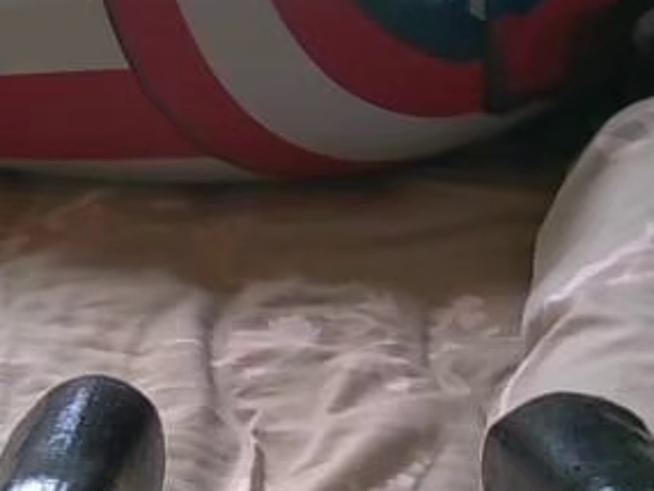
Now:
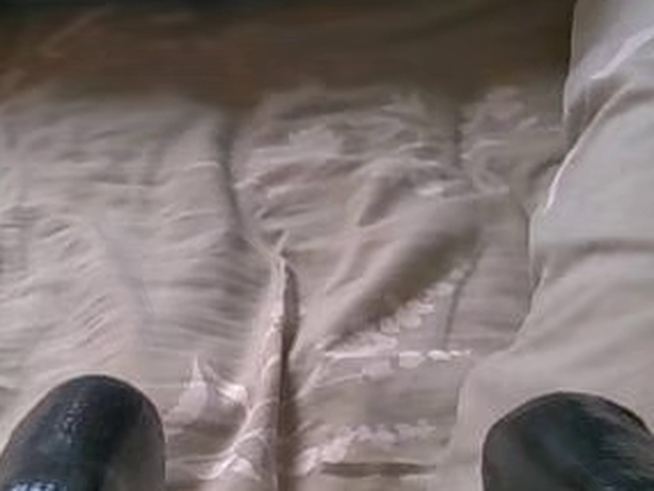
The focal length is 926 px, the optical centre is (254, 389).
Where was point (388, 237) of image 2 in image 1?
[355, 426]
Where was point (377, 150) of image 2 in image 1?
[350, 343]
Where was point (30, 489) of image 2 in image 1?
on the gripper
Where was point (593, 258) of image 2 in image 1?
hidden
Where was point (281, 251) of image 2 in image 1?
[252, 430]
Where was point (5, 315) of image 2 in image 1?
out of view
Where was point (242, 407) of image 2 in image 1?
out of view
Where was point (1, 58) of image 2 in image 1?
[6, 224]
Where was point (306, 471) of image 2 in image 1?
out of view
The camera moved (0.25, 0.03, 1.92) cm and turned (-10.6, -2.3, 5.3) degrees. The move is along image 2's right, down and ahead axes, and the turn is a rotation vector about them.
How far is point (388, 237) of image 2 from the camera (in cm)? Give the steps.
Same point in image 1: (355, 426)
Lens distortion: small
With the camera's turn undone = (355, 426) rotated by (10.6, 2.3, -5.3) degrees = (389, 242)
Shift in y = 242 − 237 = 5 px, too small to triangulate
Estimated depth ≈ 48.1 cm
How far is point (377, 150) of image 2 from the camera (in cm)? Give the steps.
Same point in image 1: (350, 343)
Lens distortion: small
With the camera's turn undone = (350, 343) rotated by (10.6, 2.3, -5.3) degrees = (378, 156)
Shift in y = 156 − 150 = 6 px, too small to triangulate
Estimated depth ≈ 53.9 cm
